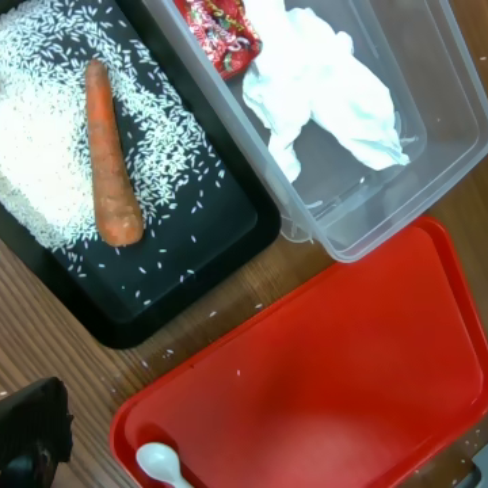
how far left right up down to get on the white napkin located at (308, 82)
Give it in centimeters. Answer in JSON. Count left and up as positive.
Answer: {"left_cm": -2.0, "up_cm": 3.3}
In the direction the fingers point, how far is the white napkin ahead of the jaws? Give it in centimeters. Answer in JSON.
Answer: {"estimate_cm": 32.7}
How much more must the gripper move forward for its fingers to be level with the carrot stick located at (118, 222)? Give it in centimeters. Answer in JSON.
Answer: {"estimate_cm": 24.4}
